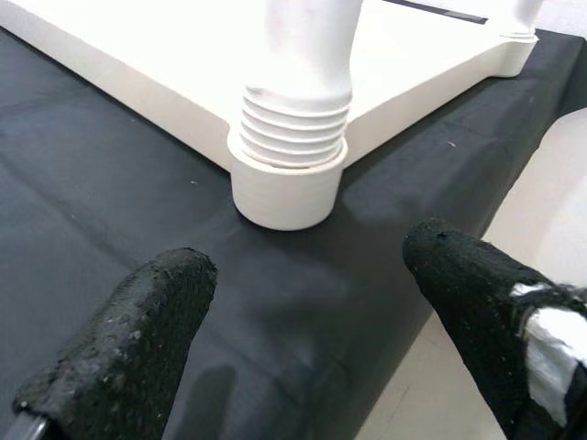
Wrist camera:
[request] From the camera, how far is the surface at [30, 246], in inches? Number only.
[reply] 6.6
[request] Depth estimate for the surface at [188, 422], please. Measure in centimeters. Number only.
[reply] 12.3
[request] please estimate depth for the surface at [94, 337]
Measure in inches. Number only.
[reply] 2.4
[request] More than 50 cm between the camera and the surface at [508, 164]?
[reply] no
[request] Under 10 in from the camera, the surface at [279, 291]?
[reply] yes
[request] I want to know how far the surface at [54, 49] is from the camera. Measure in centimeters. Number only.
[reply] 29.6
